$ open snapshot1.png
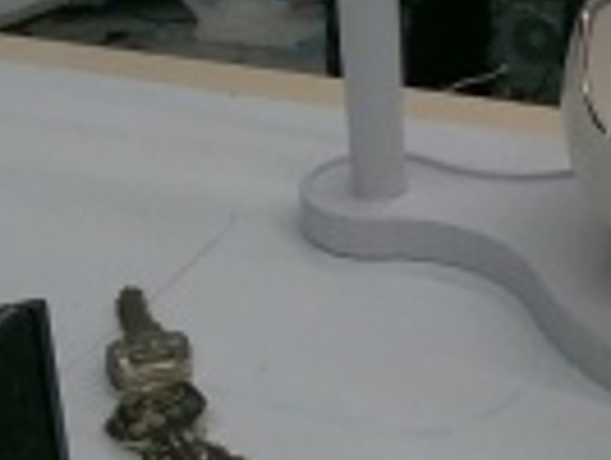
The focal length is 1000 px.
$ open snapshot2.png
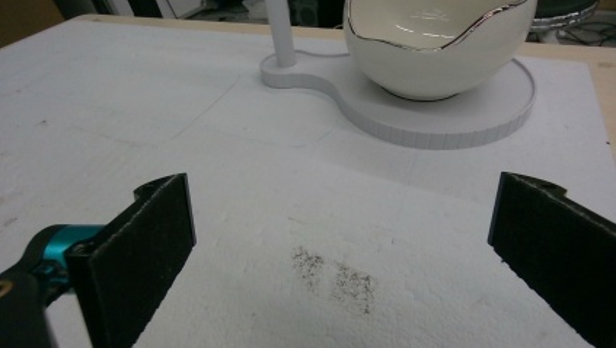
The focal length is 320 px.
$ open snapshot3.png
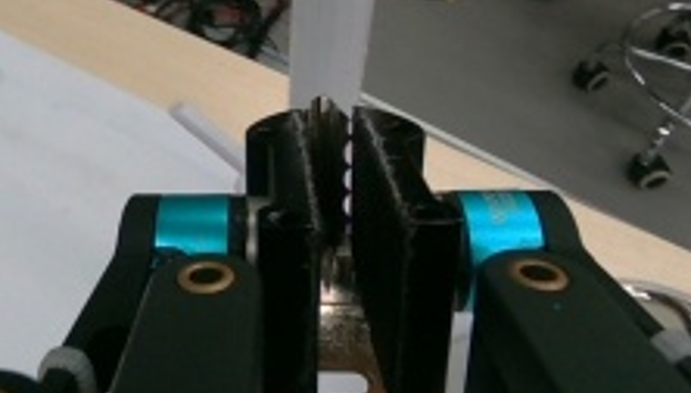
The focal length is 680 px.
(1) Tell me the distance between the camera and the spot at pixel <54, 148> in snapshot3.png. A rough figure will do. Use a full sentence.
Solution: The camera is separated from the spot at pixel <54, 148> in snapshot3.png by 40 cm.
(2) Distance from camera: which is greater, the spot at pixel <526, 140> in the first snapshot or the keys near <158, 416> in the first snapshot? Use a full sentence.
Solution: Of the two, the spot at pixel <526, 140> in the first snapshot and the keys near <158, 416> in the first snapshot, the farther is the spot at pixel <526, 140> in the first snapshot.
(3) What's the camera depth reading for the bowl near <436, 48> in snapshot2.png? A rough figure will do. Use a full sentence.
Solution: The bowl near <436, 48> in snapshot2.png appears at a camera distance of 20 cm.
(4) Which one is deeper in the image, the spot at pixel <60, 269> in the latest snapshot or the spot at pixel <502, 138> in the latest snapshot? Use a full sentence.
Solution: Between the spot at pixel <60, 269> in the latest snapshot and the spot at pixel <502, 138> in the latest snapshot, the one that lies farther from the camera is the spot at pixel <502, 138> in the latest snapshot.
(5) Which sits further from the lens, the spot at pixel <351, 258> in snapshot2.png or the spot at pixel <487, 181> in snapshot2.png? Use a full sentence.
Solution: As for the spot at pixel <487, 181> in snapshot2.png and the spot at pixel <351, 258> in snapshot2.png, the farther away is the spot at pixel <487, 181> in snapshot2.png.
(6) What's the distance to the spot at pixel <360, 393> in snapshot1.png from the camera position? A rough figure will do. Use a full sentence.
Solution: The spot at pixel <360, 393> in snapshot1.png sits 29 cm from the camera.
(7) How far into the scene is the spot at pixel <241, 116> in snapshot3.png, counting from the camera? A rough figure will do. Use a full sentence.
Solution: By my estimate, the spot at pixel <241, 116> in snapshot3.png is 45 cm from the camera.
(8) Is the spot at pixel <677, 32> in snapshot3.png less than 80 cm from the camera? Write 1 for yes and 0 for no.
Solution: 0
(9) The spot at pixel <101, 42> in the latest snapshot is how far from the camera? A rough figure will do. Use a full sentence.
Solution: By my estimate, the spot at pixel <101, 42> in the latest snapshot is 48 cm from the camera.
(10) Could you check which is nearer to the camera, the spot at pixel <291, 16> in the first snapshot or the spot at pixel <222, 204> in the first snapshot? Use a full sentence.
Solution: When the spot at pixel <291, 16> in the first snapshot and the spot at pixel <222, 204> in the first snapshot are compared by distance to the camera, the closer is the spot at pixel <222, 204> in the first snapshot.
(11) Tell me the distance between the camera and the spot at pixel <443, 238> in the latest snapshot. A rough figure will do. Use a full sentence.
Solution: The image puts the spot at pixel <443, 238> in the latest snapshot at a depth of 8 cm.
